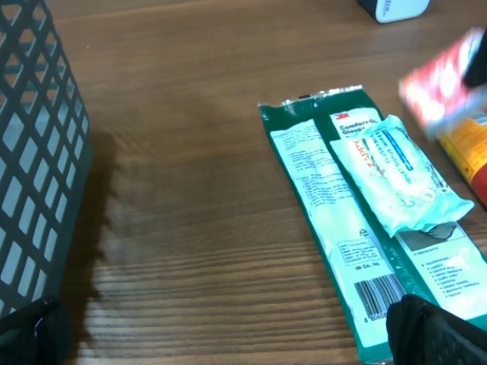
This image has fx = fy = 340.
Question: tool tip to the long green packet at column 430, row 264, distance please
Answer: Around 25.1cm to the long green packet at column 430, row 264.

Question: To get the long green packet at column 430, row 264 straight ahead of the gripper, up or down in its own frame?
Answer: It's down.

